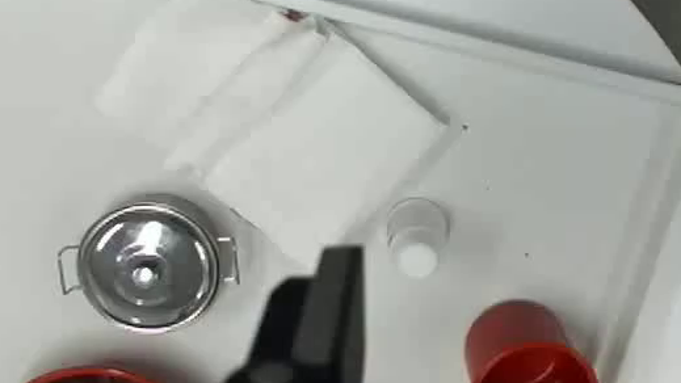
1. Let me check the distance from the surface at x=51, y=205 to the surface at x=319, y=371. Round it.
0.63 m.
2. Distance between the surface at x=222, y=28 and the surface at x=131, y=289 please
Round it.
0.19 m.
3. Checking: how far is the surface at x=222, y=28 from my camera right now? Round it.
0.65 m.
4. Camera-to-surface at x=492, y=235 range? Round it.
0.71 m.
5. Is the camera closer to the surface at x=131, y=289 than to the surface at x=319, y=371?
Nope.
